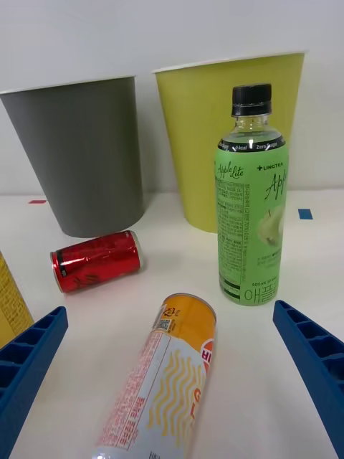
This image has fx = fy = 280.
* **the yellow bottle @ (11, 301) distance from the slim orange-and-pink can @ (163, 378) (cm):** 12.8
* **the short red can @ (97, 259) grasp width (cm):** 5.5
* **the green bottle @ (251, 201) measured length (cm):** 20.6
